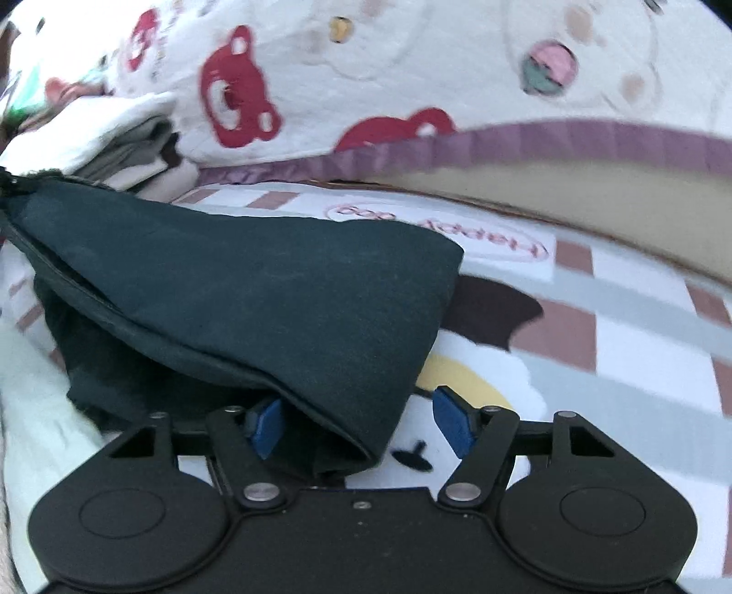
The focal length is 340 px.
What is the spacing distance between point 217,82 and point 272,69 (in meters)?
0.148

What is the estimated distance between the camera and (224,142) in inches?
22.42

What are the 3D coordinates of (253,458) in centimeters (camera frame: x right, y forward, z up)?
(-2.3, 6.8, -3.1)

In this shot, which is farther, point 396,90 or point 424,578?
point 396,90

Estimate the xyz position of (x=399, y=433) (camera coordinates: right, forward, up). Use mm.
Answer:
(21, 184, -65)

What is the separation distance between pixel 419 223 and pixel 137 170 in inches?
18.70

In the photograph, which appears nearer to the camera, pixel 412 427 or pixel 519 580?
pixel 519 580

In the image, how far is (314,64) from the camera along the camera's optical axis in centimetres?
39.4

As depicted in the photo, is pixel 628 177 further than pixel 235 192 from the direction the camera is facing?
No

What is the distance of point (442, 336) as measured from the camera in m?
0.238

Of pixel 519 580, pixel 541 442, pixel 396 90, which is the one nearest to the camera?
pixel 519 580

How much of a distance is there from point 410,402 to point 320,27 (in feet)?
1.615

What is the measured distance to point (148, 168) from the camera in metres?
0.471

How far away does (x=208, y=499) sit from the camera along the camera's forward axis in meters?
0.051

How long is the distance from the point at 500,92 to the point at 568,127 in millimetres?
87

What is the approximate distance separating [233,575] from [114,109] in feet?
2.085

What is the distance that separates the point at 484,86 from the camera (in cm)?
31.2

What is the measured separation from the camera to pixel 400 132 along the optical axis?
404mm

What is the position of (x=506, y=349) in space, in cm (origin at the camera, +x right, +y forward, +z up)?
(10.2, 22.4, -2.3)

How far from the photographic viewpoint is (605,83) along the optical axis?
0.752 ft

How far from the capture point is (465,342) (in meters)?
0.231

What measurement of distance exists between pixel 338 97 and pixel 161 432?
1.587 feet

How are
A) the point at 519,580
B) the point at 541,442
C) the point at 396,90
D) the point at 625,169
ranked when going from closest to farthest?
the point at 519,580
the point at 541,442
the point at 625,169
the point at 396,90
